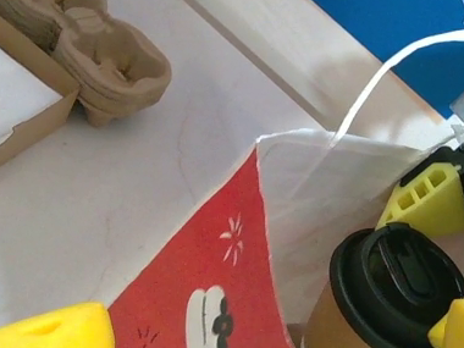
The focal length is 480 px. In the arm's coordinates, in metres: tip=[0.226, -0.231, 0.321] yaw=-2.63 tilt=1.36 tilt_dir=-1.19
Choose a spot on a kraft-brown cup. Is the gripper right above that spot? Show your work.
Kraft-brown cup: at (362, 344)
Going straight down, the gripper lands: below the picture
Gap right in the picture ≈ 0.124 m
Gap up in the picture ≈ 0.082 m
Picture right, in the arm's axes = (cos(yaw), sin(yaw)) = (cos(-2.63), sin(-2.63)) = (-0.872, -0.490)
Picture up, in the arm's axes = (-sin(yaw), cos(yaw)) = (0.490, -0.872)
Move = gap right * picture right + gap up * picture up = 0.124 * (-0.872, -0.490) + 0.082 * (0.490, -0.872) = (-0.068, -0.132) m
Goal = tip + move = (0.226, -0.231) + (-0.068, -0.132) = (0.158, -0.363) m
Length of the move = sqrt((-0.068)^2 + (-0.132)^2) = 0.148 m
Lined up (within 0.02 m)? 0.148 >= 0.02, so no
